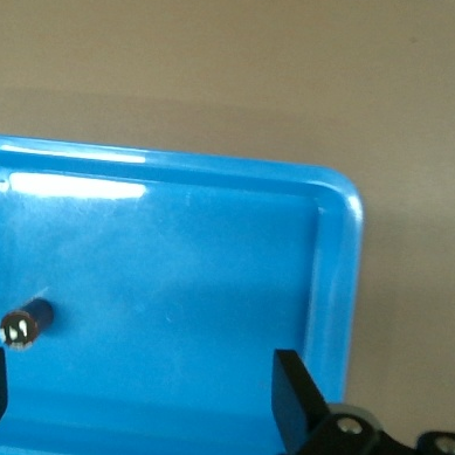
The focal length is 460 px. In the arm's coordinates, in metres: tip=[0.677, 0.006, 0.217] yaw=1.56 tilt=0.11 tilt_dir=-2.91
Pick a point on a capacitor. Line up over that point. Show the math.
Capacitor: at (25, 325)
Where the gripper would land: (163, 281)
Offset right in the image ≈ -0.105 m
Offset up in the image ≈ -0.025 m
Image right, in the arm's axes = (cos(yaw), sin(yaw)) = (cos(1.56), sin(1.56)) = (0.011, 1.000)
Image up, in the arm's axes = (-sin(yaw), cos(yaw)) = (-1.000, 0.011)
Move = offset right × image right + offset up × image up = -0.105 × (0.011, 1.000) + (-0.025) × (-1.000, 0.011) = (0.024, -0.105) m
Target = tip + move = (0.677, 0.006) + (0.024, -0.105) = (0.701, -0.099) m
Distance to move = √(0.024² + (-0.105)²) = 0.108 m
Lined up before the move (within 0.02 m)? 0.108 ≥ 0.02, so no
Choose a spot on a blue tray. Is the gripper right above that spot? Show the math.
Blue tray: at (188, 256)
Where the gripper would land: (163, 281)
Offset right in the image ≈ 0.022 m
Offset up in the image ≈ 0.021 m
Image right, in the arm's axes = (cos(yaw), sin(yaw)) = (cos(1.56), sin(1.56)) = (0.011, 1.000)
Image up, in the arm's axes = (-sin(yaw), cos(yaw)) = (-1.000, 0.011)
Move = offset right × image right + offset up × image up = 0.022 × (0.011, 1.000) + 0.021 × (-1.000, 0.011) = (-0.021, 0.022) m
Target = tip + move = (0.677, 0.006) + (-0.021, 0.022) = (0.656, 0.028) m
Distance to move = √((-0.021)² + 0.022²) = 0.030 m
Lined up (within 0.02 m)? 0.030 ≥ 0.02, so no
